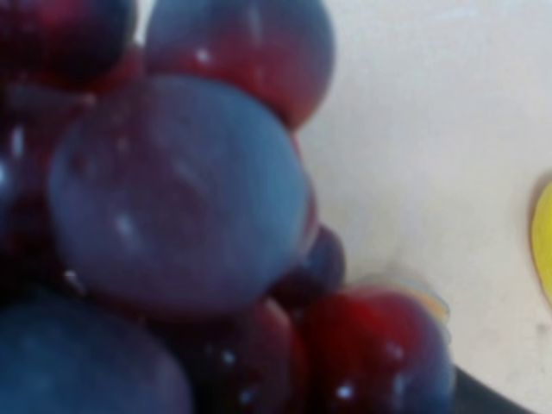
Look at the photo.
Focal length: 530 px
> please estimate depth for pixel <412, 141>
I'd estimate 26 centimeters.
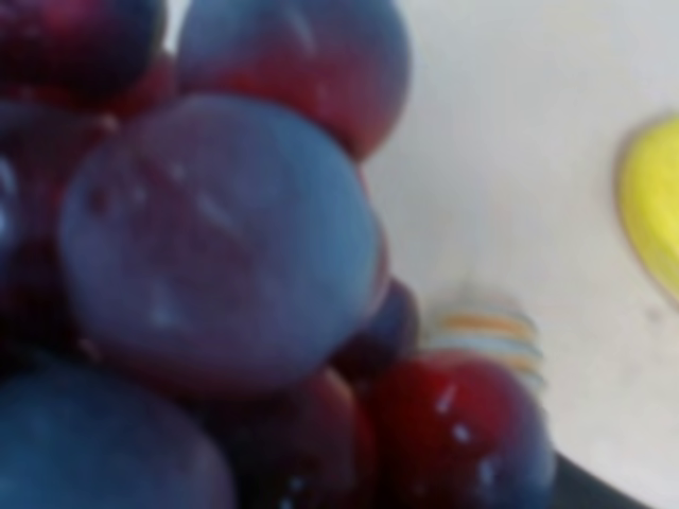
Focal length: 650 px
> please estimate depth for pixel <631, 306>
I'd estimate 27 centimeters.
